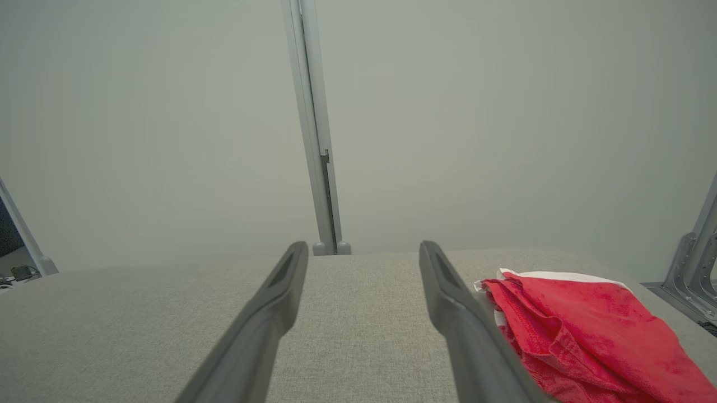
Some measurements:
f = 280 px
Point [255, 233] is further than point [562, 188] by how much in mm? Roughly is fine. by 124 mm
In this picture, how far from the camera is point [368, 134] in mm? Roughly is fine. About 671 mm.
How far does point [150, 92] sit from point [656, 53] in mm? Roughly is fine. My estimate is 1146 mm.
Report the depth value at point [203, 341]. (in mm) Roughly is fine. 292 mm from the camera.
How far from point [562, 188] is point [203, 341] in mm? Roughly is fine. Best guess: 799 mm.
